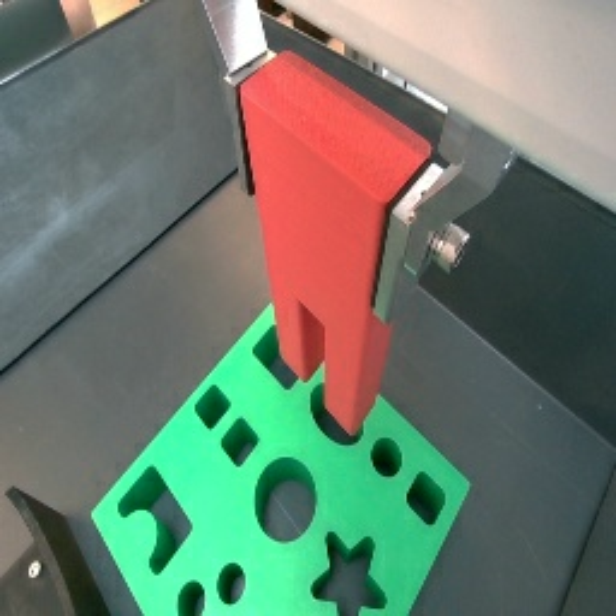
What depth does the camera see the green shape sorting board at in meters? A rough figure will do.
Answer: Approximately 0.35 m.
